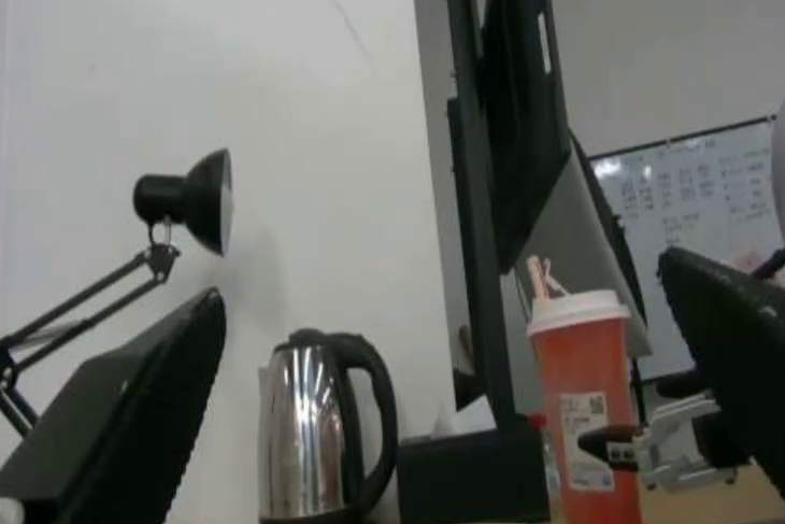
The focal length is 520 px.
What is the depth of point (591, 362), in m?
0.44
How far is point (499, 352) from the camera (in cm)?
100.6
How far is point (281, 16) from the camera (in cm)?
100.7
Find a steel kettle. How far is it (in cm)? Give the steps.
Position in the image: (318, 494)
Opposite edges: (259, 444), (397, 444)
Size in pixels = 397 - 259 = 138 px
Actual size ≈ 20.0 cm
Distance from the camera = focal length × actual size / size in pixels = 520 × 20.0 / 138 = 75.4 cm
